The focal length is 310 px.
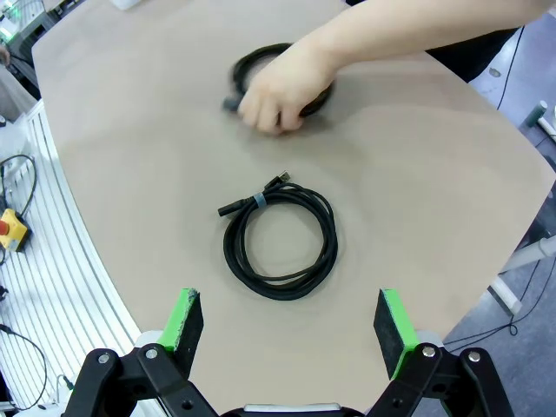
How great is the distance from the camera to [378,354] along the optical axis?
31.4cm

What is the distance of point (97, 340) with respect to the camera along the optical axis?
0.503 meters

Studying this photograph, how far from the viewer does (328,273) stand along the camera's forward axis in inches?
13.77

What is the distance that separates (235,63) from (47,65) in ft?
1.845

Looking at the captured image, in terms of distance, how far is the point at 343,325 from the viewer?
0.330m

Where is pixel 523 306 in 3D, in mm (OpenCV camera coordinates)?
(1079, 405, 1038)

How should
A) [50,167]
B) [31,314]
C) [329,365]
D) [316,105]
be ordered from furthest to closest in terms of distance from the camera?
[50,167], [31,314], [316,105], [329,365]

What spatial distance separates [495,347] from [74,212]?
60.68 inches

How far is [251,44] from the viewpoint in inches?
18.98

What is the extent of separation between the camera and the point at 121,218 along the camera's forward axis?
408 millimetres

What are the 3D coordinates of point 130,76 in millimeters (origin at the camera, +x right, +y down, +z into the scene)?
(-278, -259, 503)

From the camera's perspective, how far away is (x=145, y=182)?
0.421 meters

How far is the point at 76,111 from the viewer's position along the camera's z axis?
50.0cm

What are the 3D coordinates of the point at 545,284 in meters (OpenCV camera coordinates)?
(1.230, 0.324, 1.042)

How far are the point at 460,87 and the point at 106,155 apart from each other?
576mm

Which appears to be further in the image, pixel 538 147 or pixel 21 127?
pixel 538 147

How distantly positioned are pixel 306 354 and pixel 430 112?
36.5cm

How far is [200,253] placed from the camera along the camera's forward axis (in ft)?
1.238

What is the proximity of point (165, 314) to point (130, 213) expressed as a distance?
0.499 ft

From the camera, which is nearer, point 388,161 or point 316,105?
point 388,161

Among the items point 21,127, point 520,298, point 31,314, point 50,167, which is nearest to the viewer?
point 31,314

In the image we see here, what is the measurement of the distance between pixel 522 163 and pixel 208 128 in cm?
47.0

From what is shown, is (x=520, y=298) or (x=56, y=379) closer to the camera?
(x=56, y=379)
